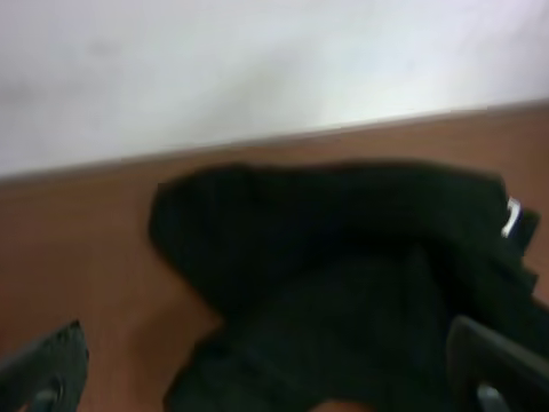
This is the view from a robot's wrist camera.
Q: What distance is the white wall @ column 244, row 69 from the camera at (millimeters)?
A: Somewhere near 522 mm.
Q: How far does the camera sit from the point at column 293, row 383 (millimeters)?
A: The point at column 293, row 383 sits about 306 mm away.
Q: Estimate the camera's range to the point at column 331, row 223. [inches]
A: I'd estimate 17.1 in.
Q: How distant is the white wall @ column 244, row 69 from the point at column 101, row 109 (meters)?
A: The distance is about 0.204 m.
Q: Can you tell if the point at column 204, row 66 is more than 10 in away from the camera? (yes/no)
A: Yes
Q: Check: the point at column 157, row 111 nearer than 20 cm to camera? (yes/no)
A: No
